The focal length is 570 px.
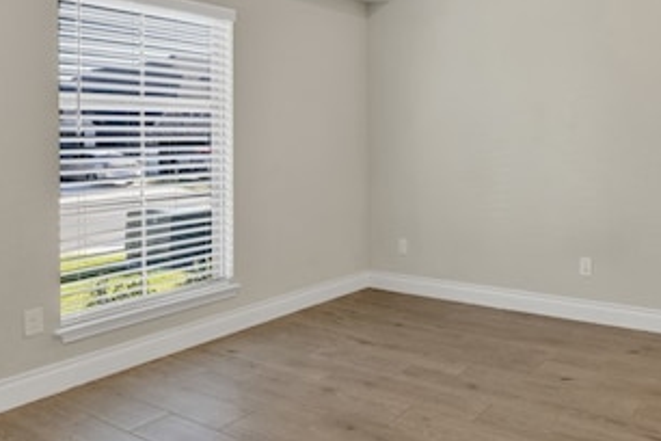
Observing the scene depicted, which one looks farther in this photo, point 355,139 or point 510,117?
point 355,139

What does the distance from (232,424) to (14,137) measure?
1.67 m

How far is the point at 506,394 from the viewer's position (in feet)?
9.21

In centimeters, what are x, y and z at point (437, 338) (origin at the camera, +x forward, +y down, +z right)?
(363, 71, 69)

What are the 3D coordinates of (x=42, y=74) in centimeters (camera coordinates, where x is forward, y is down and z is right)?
(309, -74, -135)

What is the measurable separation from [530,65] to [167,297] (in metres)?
2.74

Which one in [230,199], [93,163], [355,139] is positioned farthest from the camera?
[355,139]

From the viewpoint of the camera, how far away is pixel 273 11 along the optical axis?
3.98 meters

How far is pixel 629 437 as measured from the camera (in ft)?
7.56

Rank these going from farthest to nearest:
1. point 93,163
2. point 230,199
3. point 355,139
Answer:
point 355,139
point 230,199
point 93,163

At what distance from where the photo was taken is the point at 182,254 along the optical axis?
383 centimetres

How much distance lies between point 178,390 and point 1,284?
943 millimetres

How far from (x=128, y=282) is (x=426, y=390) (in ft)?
5.86

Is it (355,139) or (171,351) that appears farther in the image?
(355,139)

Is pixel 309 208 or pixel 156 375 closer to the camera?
pixel 156 375

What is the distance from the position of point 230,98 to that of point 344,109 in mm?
1043

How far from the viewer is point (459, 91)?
4.15 m

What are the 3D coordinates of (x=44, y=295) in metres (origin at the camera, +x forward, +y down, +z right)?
(3.27, 0.32, -1.33)

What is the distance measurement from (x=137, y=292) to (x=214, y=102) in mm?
1206

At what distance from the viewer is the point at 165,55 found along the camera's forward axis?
140 inches

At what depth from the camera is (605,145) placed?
3.43 m

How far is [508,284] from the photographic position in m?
4.07

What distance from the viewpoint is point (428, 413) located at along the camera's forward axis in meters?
2.71
